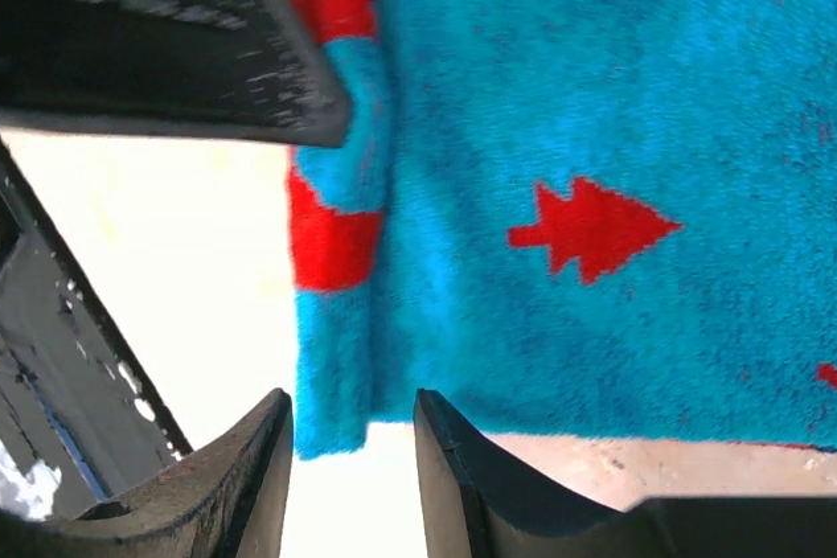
Along the tool's pointing axis, how far past the tip is the towel located at 611,230?
Answer: approximately 0.020 m
In order to align with the towel located at 611,230, should the arm translate left or right?
Answer: right
